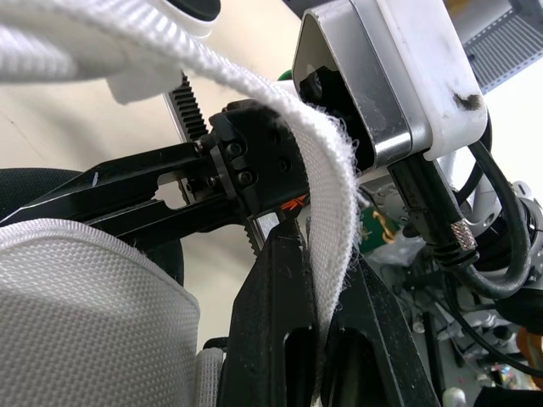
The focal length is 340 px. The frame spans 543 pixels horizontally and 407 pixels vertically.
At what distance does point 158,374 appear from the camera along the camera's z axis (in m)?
0.079

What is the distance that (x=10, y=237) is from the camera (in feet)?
0.237

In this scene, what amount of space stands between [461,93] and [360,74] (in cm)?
2.2

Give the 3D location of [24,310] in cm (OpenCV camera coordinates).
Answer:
(-5.2, 2.2, 6.8)

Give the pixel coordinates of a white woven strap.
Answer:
[327, 204]

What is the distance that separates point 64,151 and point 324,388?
15.2 centimetres

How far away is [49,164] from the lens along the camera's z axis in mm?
146

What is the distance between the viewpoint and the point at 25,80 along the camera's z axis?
6.9cm

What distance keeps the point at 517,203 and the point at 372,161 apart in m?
0.082

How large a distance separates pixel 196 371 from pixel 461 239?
8.2 cm

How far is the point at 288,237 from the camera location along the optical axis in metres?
0.082

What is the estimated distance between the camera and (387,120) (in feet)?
0.236

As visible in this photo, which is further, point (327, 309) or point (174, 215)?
point (174, 215)

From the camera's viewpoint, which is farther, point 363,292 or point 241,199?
point 241,199

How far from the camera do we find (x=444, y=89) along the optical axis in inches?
2.80

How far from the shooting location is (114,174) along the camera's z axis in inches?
3.84

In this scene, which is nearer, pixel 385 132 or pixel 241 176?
pixel 385 132

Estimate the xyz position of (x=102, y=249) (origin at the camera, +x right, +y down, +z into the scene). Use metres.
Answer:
(-0.041, 0.011, 0.080)
